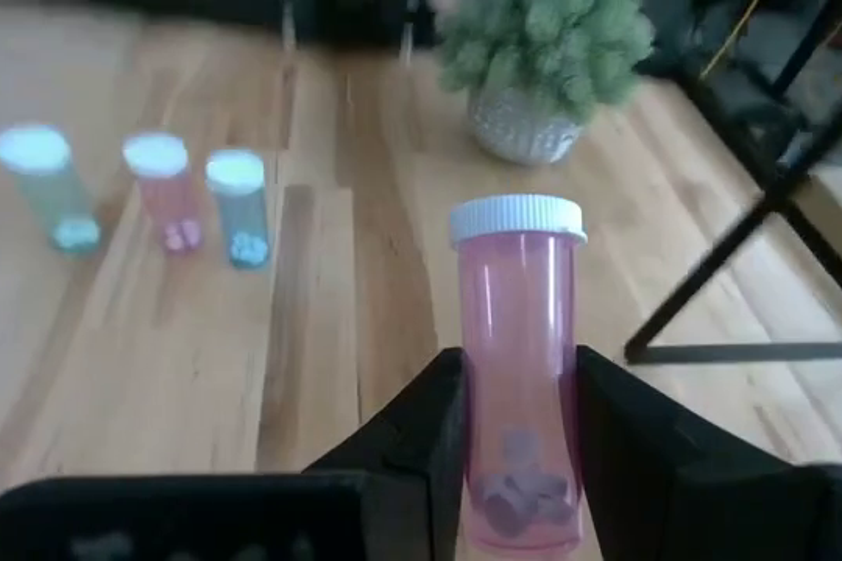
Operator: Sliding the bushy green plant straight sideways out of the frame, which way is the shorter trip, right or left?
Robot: right
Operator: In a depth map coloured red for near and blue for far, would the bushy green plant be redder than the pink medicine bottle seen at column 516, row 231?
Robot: no
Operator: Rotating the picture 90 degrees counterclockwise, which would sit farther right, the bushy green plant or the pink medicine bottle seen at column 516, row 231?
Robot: the pink medicine bottle
